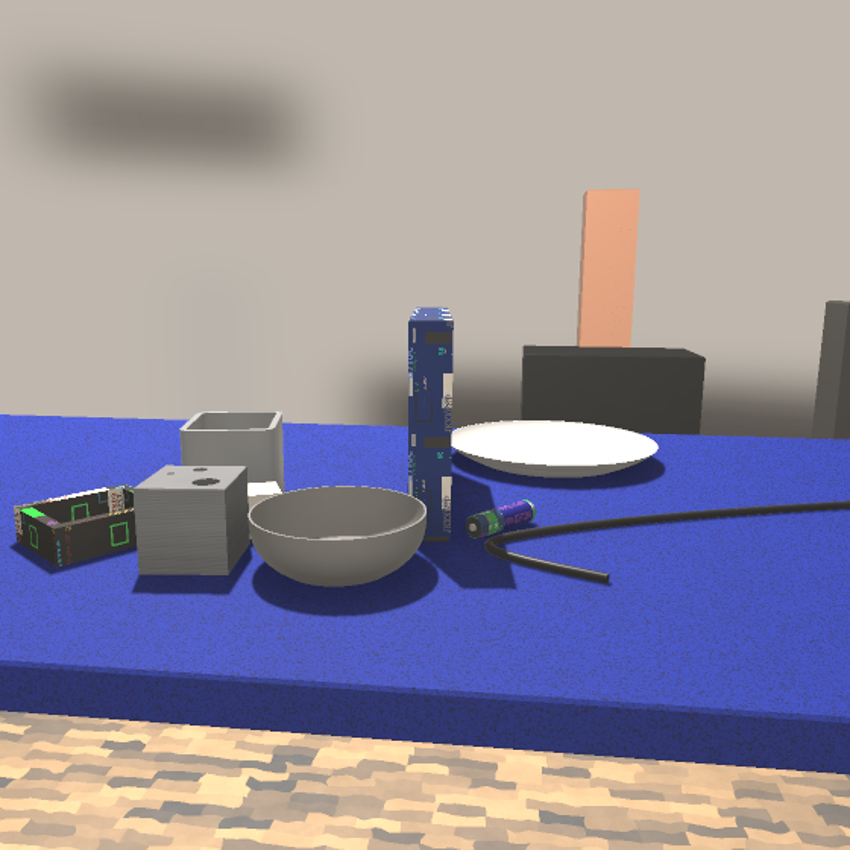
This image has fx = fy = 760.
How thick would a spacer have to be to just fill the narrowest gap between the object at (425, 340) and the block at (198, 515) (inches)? 4.7
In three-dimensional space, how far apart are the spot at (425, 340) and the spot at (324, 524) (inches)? 6.4
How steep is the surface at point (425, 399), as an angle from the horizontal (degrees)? 90
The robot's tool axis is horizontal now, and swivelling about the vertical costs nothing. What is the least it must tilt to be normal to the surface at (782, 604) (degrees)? 90
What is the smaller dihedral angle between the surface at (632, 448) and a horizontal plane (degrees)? 28
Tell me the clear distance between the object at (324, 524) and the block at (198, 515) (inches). 0.5
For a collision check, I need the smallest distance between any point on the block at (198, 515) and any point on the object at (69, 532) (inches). 0.4
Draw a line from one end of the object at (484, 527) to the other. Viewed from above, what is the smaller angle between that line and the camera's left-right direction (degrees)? 42
